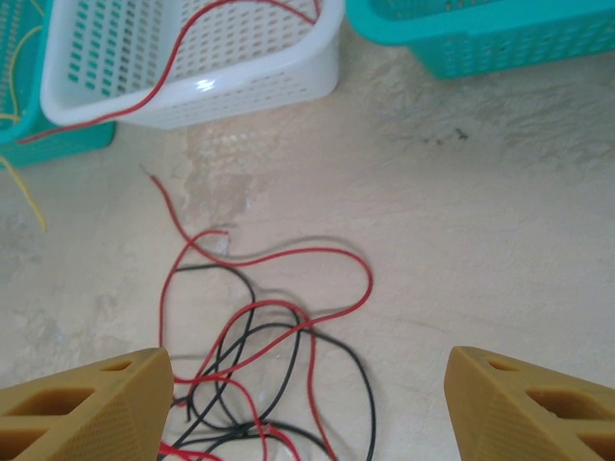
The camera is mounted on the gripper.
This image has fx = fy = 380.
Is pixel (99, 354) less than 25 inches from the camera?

yes

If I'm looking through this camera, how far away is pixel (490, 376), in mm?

It's roughly 75 millimetres from the lens.

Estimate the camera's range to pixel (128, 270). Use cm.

Maybe 38.1 centimetres.

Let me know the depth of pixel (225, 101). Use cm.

That's 29.8 centimetres.

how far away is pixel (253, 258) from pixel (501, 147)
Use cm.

Best guess: 21.0 centimetres.

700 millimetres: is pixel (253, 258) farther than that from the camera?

no

